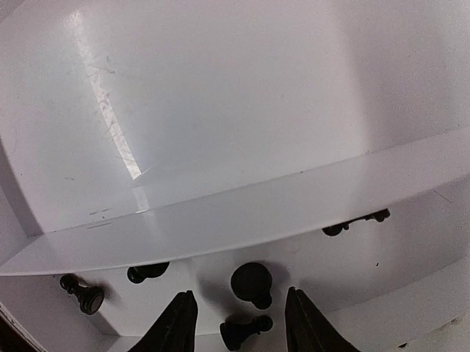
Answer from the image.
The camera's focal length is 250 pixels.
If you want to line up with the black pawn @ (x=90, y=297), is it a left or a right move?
Left

